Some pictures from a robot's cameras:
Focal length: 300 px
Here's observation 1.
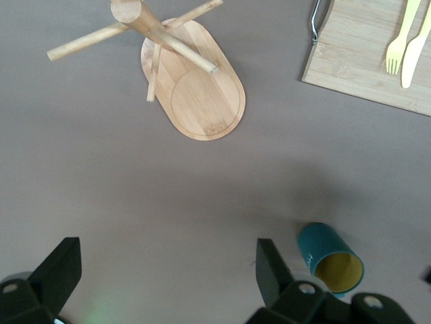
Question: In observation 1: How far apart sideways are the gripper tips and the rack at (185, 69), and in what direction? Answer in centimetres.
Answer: Right 0.6 cm

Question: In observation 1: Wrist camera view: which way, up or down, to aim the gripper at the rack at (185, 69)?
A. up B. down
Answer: A. up

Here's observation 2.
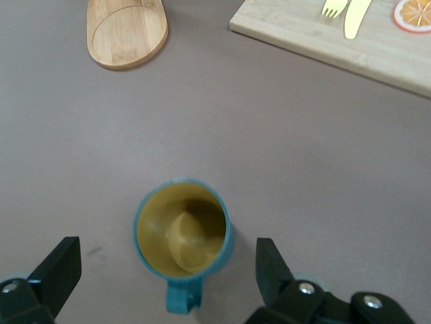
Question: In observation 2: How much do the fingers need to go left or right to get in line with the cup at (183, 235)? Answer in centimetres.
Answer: Right 0.6 cm

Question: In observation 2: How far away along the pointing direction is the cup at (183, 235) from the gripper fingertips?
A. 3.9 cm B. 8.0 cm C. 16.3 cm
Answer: C. 16.3 cm

